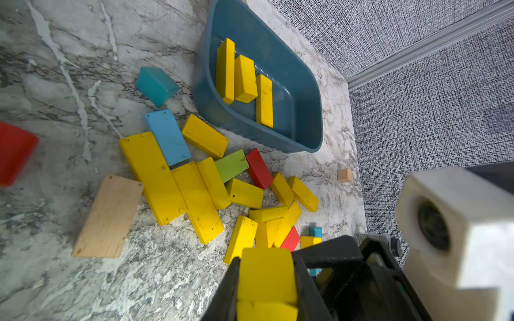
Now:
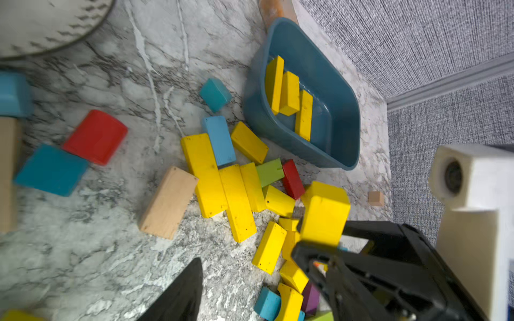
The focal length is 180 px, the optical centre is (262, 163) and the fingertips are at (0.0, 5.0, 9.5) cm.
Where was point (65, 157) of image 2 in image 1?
out of view
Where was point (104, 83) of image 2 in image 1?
out of view
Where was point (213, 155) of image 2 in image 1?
[161, 154]
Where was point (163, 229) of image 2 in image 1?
[103, 249]
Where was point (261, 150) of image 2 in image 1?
[219, 143]
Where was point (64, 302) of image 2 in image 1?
out of view
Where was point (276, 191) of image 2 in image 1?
[242, 184]
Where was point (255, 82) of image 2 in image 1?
[200, 69]
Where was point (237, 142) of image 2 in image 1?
[190, 137]
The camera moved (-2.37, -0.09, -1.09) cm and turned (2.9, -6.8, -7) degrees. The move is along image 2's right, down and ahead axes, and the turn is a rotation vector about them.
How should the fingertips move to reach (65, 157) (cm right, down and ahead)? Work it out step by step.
Match in image 1: out of view, so can't triangulate
Depth by eye ≈ 13.8 cm
Right of the camera = (x - centre x) * depth / focal length = (65 - 262) * 13.8 / 180 = -15.1 cm
Down from the camera = (y - centre y) * depth / focal length = (157 - 163) * 13.8 / 180 = -0.5 cm
From the fingertips = (right, down, depth) - fingertips = (-15.1, -0.5, 13.8) - (0.0, 5.0, 9.5) = (-15.1, -5.5, 4.3) cm
Would the fingertips close on that exact spot? no
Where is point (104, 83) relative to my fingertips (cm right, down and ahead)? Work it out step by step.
Match in image 1: out of view, so can't triangulate
Depth by eye ≈ 16.8 cm
Right of the camera ≈ -14.8 cm
Down from the camera ≈ -7.0 cm
From the fingertips = (right, down, depth) - fingertips = (-14.8, -7.0, 16.8) - (0.0, 5.0, 9.5) = (-14.8, -12.0, 7.3) cm
Would the fingertips close on that exact spot? no
